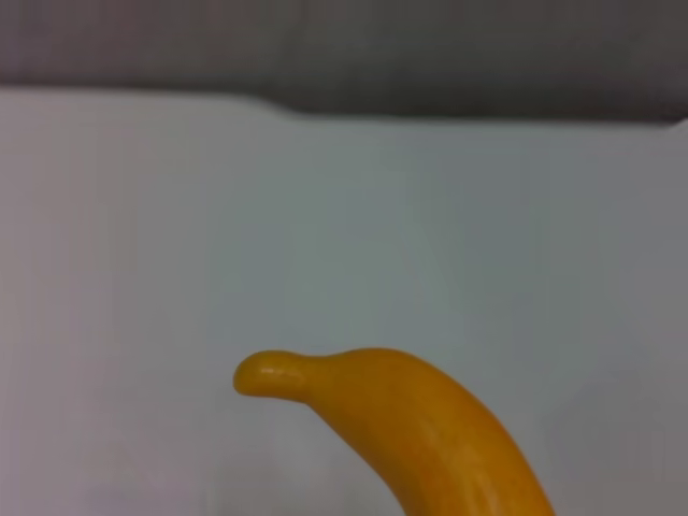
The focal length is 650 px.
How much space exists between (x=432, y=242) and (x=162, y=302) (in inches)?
6.61

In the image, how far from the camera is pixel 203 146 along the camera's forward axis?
43.5cm

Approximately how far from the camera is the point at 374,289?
1.244ft

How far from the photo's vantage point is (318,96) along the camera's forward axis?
0.478 m

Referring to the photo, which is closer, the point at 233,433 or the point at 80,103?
the point at 233,433

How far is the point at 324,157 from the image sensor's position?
0.445 m

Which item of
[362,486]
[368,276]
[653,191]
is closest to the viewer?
[362,486]

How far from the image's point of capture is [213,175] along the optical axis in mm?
419

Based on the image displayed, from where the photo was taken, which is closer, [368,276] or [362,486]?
[362,486]

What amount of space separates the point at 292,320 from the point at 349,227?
0.082 meters

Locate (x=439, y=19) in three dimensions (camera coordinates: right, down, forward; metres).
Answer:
(0.068, -0.160, 0.438)

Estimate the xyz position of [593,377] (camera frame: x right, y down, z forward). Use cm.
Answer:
(14.3, 6.5, 36.7)

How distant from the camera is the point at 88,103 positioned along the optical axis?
441mm

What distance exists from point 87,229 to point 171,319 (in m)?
0.080

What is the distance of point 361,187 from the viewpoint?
1.421ft

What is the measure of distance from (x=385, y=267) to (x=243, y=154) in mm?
126

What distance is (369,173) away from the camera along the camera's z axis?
0.442 m

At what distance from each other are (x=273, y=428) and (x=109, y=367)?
0.086m

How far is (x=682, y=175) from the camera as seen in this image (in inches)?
19.67

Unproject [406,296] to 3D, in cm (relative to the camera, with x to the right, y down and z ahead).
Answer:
(4.1, 2.1, 38.0)

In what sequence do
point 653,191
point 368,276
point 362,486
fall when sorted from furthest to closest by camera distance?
point 653,191 > point 368,276 > point 362,486

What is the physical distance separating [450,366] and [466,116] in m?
0.239
